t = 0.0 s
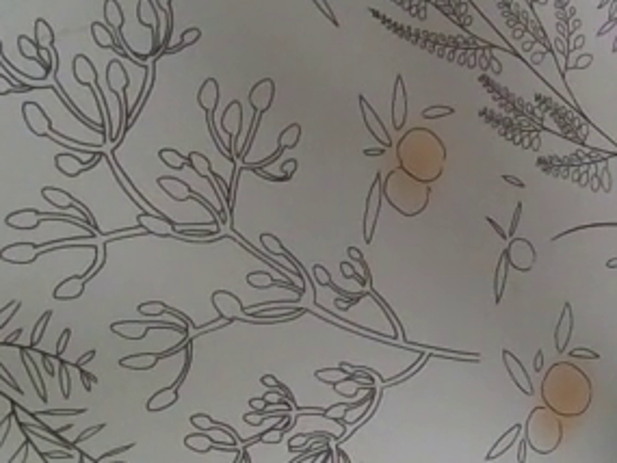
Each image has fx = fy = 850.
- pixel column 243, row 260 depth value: 6 in
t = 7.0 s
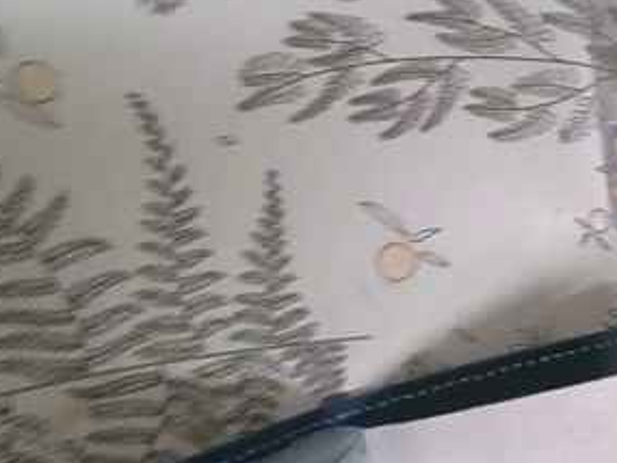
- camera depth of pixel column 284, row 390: 6 in
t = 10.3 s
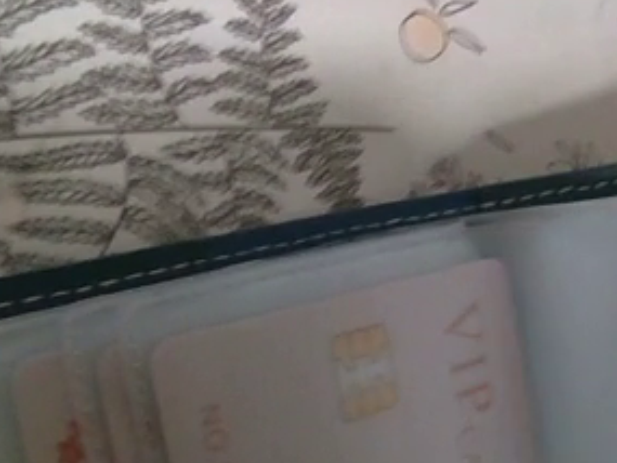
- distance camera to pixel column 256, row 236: 5 in
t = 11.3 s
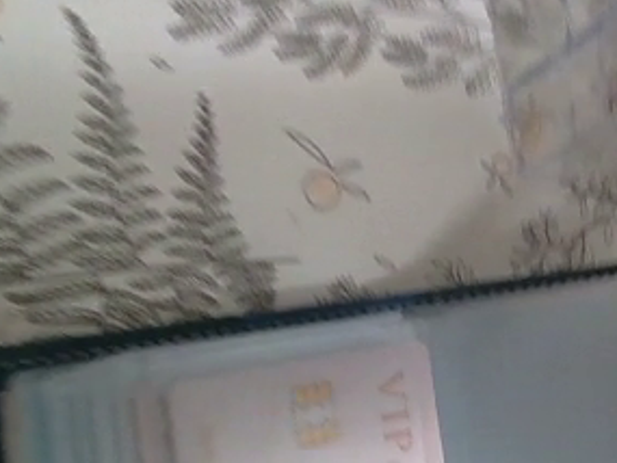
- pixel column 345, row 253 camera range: 7 in
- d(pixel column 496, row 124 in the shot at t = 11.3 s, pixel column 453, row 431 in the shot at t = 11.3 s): 3 in
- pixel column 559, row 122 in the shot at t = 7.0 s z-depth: 7 in
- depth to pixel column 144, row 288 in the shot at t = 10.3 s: 4 in
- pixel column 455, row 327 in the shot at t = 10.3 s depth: 4 in
